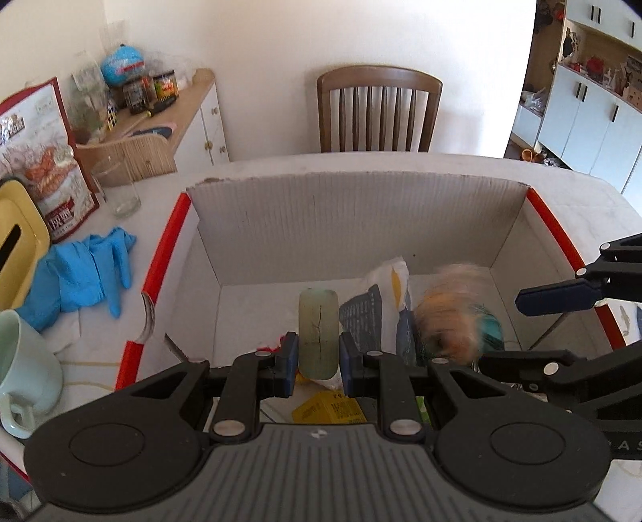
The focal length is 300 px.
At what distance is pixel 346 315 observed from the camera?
0.728 ft

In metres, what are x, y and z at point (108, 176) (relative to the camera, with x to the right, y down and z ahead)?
(-0.269, -0.116, 0.304)

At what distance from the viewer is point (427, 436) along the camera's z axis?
5.7 centimetres

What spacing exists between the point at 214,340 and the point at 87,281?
0.159 metres

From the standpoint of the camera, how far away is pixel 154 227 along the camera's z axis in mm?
340

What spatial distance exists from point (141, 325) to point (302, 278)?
0.162 m

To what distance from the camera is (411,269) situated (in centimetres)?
27.3

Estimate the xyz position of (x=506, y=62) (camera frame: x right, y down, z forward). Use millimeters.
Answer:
(805, -875, 865)

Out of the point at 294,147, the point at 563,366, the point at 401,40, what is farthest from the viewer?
the point at 294,147

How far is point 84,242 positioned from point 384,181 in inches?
12.36

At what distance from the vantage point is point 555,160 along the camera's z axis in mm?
1912

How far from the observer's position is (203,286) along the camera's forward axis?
0.227 meters

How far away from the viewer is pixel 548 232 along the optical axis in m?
0.181

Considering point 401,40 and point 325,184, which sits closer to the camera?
point 325,184

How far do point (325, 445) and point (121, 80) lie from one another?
3.220 feet

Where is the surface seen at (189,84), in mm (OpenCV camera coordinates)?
(-395, -565, 742)

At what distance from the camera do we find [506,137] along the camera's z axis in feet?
3.833

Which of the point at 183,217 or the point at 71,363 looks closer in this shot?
the point at 183,217

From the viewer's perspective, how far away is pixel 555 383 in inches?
3.34

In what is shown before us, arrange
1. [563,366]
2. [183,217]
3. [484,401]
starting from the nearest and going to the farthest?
[484,401], [563,366], [183,217]

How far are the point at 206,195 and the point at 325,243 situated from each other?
10.2 centimetres

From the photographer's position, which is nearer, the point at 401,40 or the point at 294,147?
the point at 401,40

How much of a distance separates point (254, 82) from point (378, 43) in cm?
45.5
